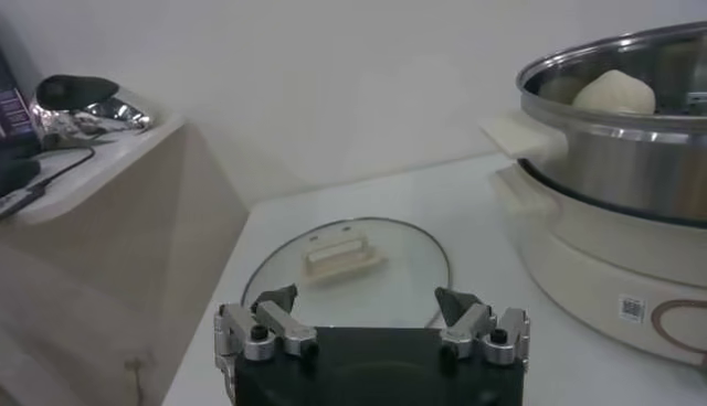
Measured from the camera, the cover at [348, 259] is 0.467 m away.
The spot at [566, 351] is at a depth of 0.336 m.
A straight line from the cover at [348, 259] to the spot at [561, 343] would be 0.248 m long.
The direct distance between the spot at [566, 351] and the spot at [618, 244] works out to 0.120 m.
